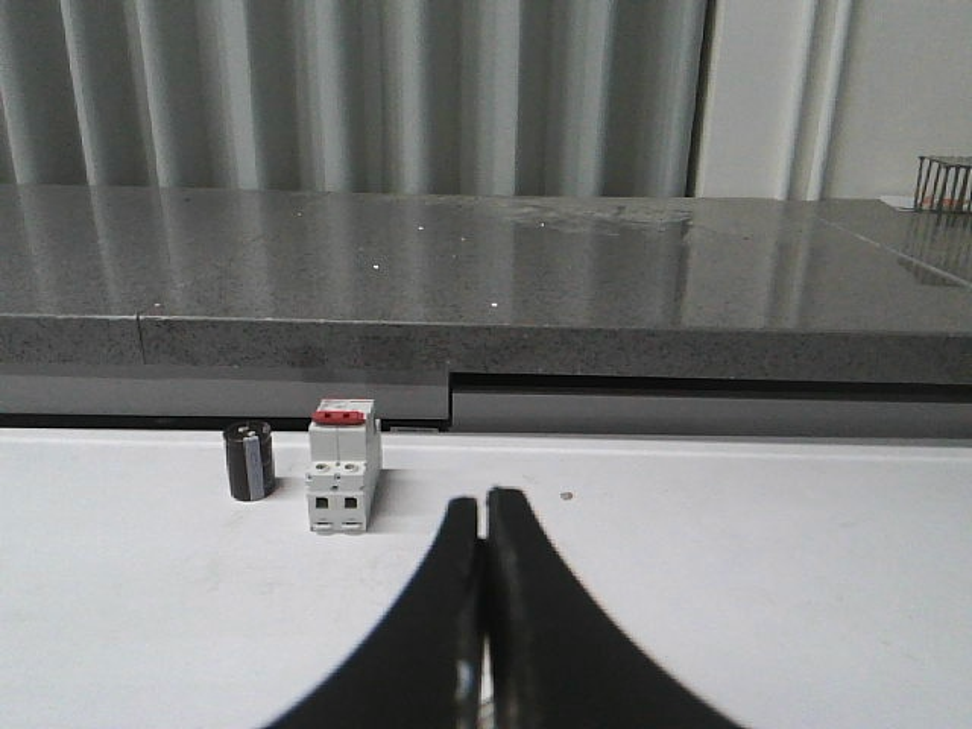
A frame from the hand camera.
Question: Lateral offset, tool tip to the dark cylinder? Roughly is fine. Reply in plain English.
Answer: Around 153 mm to the left.

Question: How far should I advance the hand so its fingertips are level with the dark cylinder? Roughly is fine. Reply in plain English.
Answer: About 327 mm.

